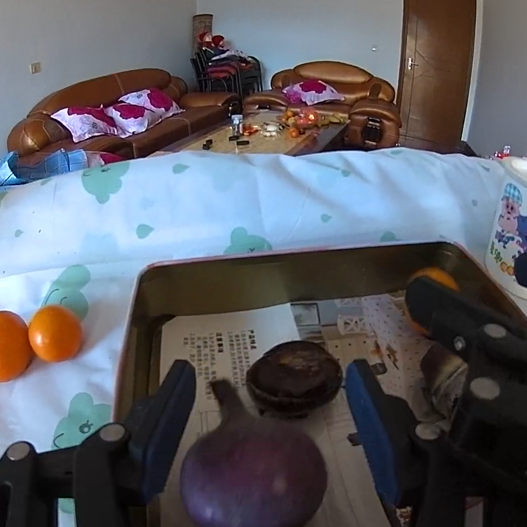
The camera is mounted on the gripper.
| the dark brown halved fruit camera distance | 14.0 centimetres |
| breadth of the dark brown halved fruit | 4.1 centimetres |
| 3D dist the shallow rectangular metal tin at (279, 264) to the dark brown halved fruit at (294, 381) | 7.3 centimetres |
